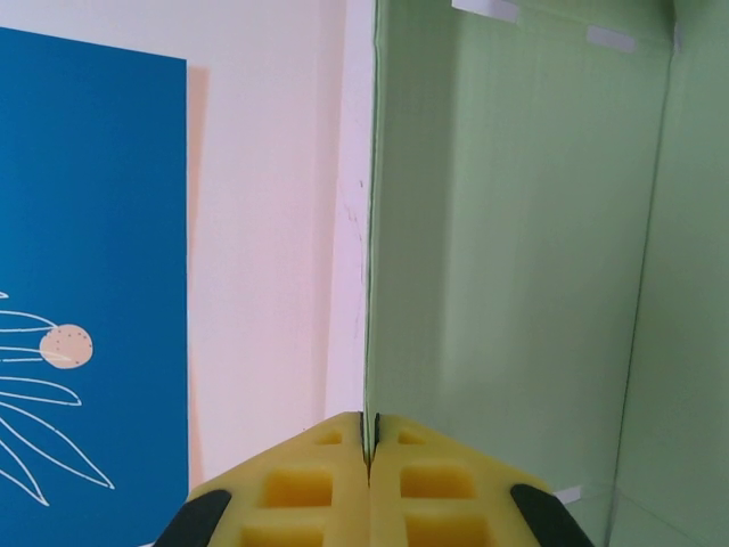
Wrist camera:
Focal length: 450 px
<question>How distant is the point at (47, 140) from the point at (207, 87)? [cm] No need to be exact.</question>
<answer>12 cm</answer>
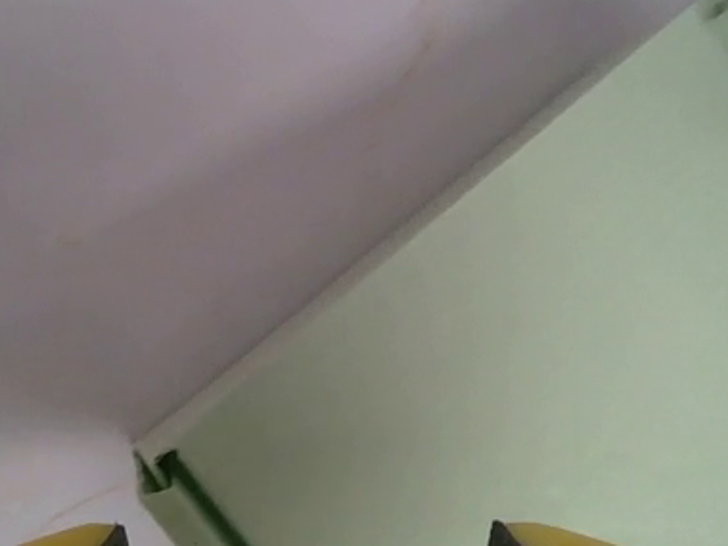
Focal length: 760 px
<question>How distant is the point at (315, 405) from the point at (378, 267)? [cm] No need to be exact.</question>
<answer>3 cm</answer>
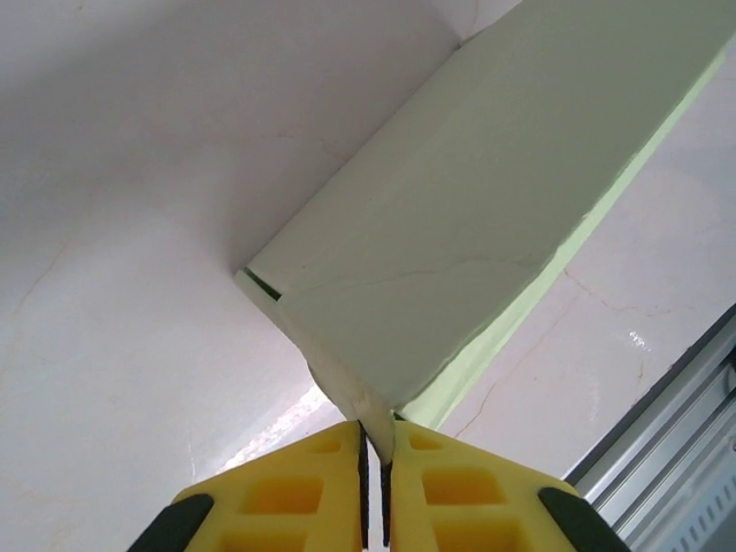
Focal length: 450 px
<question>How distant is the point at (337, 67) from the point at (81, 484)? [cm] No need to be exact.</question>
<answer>20 cm</answer>
